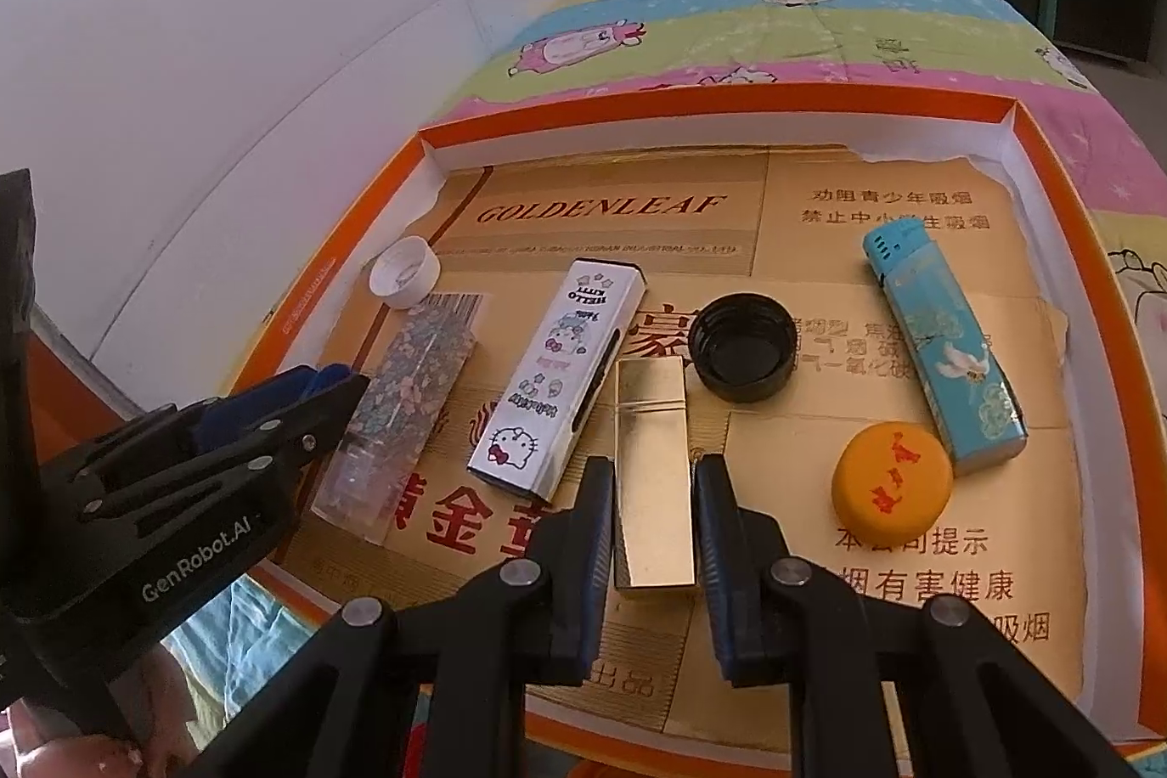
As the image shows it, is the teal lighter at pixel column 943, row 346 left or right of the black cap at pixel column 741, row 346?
Right

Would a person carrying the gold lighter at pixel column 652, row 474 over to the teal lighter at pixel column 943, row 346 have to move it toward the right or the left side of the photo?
Right

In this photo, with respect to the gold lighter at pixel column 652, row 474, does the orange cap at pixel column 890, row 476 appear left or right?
Right

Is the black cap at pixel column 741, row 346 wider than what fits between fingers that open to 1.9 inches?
Nope

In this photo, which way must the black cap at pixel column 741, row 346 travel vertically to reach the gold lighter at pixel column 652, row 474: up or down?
Down

